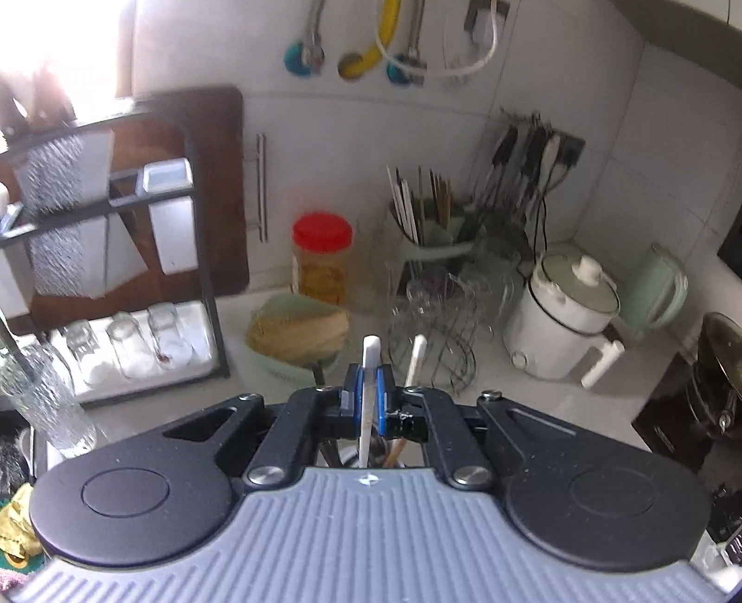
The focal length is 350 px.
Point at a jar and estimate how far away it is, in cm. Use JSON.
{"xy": [323, 237], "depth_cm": 50.2}
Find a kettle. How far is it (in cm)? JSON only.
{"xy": [655, 291], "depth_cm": 61.7}
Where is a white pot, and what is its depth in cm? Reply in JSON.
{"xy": [542, 346], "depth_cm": 53.3}
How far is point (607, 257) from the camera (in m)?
0.957
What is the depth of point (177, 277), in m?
0.429
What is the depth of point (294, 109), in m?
0.433
